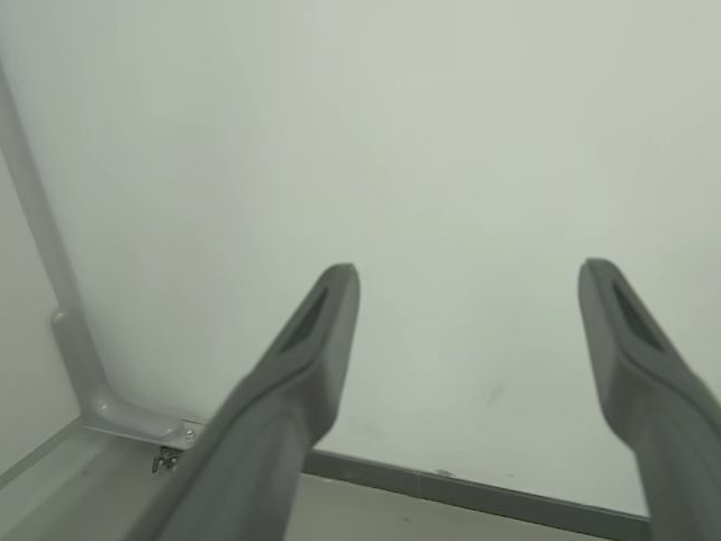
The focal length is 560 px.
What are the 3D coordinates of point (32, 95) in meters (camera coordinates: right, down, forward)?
(-0.393, -0.213, 0.716)

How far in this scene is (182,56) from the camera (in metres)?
0.60

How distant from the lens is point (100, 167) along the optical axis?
721 millimetres

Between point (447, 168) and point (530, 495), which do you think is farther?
point (530, 495)

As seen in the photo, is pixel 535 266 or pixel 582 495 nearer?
pixel 535 266

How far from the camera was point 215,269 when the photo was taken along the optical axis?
28.27 inches

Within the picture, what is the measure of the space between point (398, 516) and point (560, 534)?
204 mm

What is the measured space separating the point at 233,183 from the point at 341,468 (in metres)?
0.41

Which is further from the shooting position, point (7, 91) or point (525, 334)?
point (7, 91)

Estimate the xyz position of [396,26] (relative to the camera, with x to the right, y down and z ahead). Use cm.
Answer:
(3.2, -21.8, 49.0)

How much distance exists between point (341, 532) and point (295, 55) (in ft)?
1.85

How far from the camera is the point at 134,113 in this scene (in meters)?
0.66

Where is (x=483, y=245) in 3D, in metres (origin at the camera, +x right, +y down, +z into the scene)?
(0.123, -0.025, 0.548)

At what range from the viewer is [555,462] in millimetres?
631

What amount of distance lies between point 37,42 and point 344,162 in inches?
15.61

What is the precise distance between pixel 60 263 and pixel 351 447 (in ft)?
1.53

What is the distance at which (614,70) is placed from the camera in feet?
1.40

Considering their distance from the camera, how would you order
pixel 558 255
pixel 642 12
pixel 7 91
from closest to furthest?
pixel 642 12 < pixel 558 255 < pixel 7 91

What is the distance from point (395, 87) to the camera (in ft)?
1.69

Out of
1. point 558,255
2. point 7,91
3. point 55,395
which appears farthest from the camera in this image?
point 55,395

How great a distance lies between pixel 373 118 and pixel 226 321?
35.1cm

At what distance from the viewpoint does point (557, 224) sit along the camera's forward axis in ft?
1.65

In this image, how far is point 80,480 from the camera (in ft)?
2.87
